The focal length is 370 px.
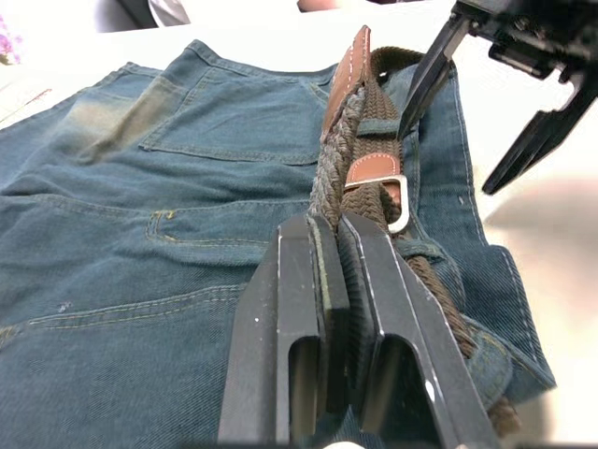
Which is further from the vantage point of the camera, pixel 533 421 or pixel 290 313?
pixel 533 421

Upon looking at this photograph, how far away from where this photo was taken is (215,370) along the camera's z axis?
0.173 m

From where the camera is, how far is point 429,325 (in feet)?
0.200

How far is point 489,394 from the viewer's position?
11.7 cm

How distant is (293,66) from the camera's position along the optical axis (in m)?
0.482

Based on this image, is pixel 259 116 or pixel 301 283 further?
pixel 259 116

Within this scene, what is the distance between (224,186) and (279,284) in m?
0.216

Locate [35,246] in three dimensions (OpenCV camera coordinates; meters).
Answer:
(-0.172, 0.016, 0.242)

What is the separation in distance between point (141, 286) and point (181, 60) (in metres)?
0.323

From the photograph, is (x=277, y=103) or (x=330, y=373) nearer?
(x=330, y=373)

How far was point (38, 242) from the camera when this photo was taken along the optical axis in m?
0.244

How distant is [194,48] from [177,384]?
0.407 metres

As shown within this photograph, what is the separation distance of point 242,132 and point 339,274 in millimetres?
294

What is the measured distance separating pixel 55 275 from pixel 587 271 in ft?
1.033

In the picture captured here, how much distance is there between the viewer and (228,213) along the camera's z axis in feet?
0.798

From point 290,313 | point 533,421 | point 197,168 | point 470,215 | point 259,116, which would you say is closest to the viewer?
point 290,313

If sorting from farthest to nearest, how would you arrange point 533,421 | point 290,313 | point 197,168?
1. point 197,168
2. point 533,421
3. point 290,313

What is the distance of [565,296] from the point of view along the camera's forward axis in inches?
7.74

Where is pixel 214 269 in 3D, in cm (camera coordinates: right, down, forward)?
(-4.7, 2.7, 21.2)

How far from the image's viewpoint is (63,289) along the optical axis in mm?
219

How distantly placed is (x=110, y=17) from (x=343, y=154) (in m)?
1.018

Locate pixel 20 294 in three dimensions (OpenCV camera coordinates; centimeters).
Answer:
(-16.6, 4.3, 22.1)

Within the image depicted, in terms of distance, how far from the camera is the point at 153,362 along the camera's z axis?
0.179 m
